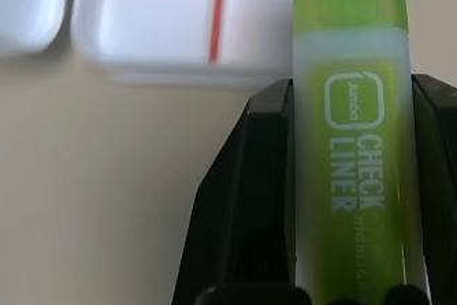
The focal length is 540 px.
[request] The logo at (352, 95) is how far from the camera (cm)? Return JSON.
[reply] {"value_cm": 10.5}
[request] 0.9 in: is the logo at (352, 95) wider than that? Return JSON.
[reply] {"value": false}
